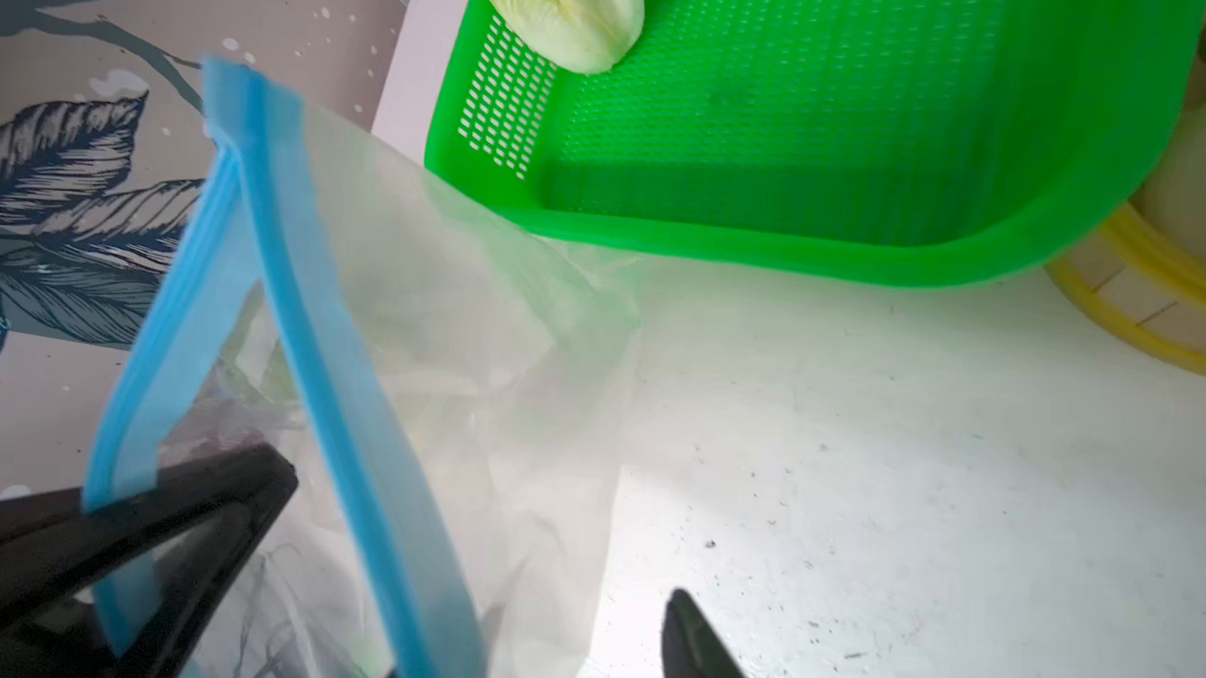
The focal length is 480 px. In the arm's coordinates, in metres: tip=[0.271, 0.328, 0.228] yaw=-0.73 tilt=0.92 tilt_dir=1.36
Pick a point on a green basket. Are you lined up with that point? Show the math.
Green basket: pixel (883, 104)
Going straight down, the gripper lands at: (771, 539)
Gap right in the picture ≈ 0.090 m
Gap up in the picture ≈ 0.229 m
Picture right, in the arm's axes = (cos(yaw), sin(yaw)) = (cos(-0.73), sin(-0.73)) = (0.745, -0.667)
Picture up, in the arm's axes = (-sin(yaw), cos(yaw)) = (0.667, 0.745)
Move = gap right · picture right + gap up · picture up = 0.090 · (0.745, -0.667) + 0.229 · (0.667, 0.745) = (0.220, 0.111) m
Goal = tip + move = (0.271, 0.328) + (0.220, 0.111) = (0.491, 0.439) m
Length of the move = √(0.220² + 0.111²) = 0.246 m
Lined up (within 0.02 m)? 0.246 ≥ 0.02, so no
